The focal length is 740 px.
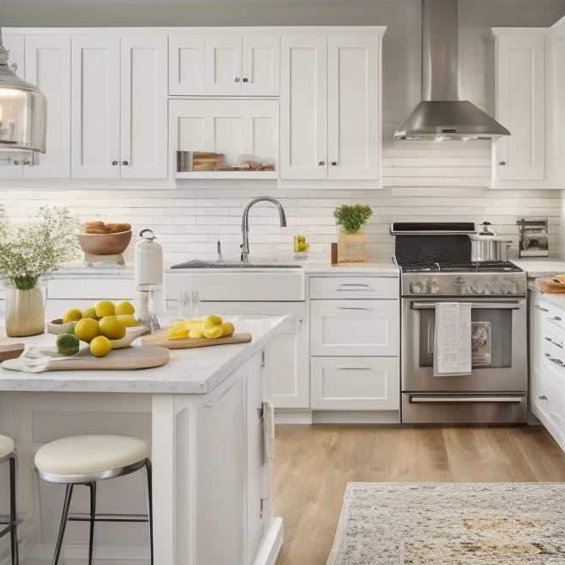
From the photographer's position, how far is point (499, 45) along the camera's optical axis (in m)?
5.25

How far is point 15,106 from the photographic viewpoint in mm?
2232

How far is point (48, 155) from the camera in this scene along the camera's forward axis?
5384 millimetres

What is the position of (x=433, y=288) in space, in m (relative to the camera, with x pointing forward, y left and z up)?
(4.83, -0.98, -0.04)

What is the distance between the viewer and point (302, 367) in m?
4.97

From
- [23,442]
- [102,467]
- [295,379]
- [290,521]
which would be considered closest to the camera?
[102,467]

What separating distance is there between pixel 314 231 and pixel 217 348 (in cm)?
342

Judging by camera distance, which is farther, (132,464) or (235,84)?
(235,84)

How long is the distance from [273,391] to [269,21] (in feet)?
9.15

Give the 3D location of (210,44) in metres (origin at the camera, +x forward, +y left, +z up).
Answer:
(5.27, 0.51, 1.70)

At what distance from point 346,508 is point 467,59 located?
360 cm

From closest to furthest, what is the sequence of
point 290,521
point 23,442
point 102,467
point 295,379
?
1. point 102,467
2. point 23,442
3. point 290,521
4. point 295,379

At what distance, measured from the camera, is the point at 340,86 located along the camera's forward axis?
5244mm

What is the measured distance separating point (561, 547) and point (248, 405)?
147 cm

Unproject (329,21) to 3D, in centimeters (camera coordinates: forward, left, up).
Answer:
(564, -36, 199)

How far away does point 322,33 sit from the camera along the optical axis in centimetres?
523

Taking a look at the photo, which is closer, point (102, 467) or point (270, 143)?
point (102, 467)

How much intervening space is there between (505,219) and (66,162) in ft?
10.8

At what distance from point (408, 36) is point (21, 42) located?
2846 mm

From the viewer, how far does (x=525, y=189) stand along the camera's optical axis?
5.46 m

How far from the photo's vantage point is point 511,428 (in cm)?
490

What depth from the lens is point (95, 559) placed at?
8.47 ft

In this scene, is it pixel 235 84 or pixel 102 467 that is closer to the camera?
pixel 102 467
